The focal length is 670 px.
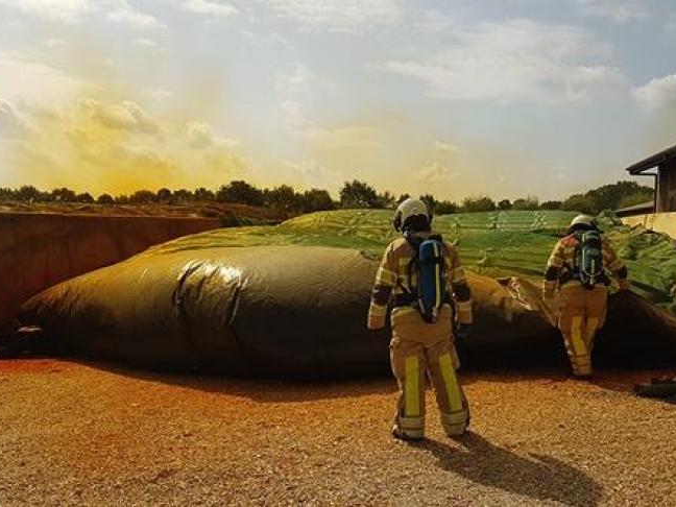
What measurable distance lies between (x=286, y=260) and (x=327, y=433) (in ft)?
9.50

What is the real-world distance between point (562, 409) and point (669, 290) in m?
3.78

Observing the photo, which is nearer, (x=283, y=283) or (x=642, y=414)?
(x=642, y=414)

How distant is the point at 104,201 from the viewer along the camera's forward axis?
27.5m

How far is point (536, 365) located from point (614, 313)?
3.59ft

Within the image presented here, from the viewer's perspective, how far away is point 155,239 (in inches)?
501

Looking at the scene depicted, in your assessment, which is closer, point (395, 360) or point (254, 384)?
point (395, 360)

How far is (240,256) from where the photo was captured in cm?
806

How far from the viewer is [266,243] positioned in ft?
33.4

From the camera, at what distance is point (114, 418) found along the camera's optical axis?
232 inches

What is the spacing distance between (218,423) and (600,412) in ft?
10.8

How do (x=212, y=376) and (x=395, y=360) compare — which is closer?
(x=395, y=360)

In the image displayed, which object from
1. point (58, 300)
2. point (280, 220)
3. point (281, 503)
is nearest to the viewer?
point (281, 503)

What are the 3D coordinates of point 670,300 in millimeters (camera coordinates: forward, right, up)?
(8463, 4298, -615)

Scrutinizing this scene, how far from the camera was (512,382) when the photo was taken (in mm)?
6956

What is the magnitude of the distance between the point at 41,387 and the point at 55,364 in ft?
4.17

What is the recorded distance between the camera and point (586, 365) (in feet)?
23.5

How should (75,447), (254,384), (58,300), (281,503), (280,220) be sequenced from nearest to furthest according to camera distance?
1. (281,503)
2. (75,447)
3. (254,384)
4. (58,300)
5. (280,220)

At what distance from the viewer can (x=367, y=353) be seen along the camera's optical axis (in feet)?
23.3

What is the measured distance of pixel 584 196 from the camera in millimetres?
41348

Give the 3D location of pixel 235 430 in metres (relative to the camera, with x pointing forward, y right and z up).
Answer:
(5.45, -0.83, -1.43)

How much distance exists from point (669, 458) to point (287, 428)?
287 centimetres

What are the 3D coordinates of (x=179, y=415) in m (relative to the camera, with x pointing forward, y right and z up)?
(5.96, -1.39, -1.43)
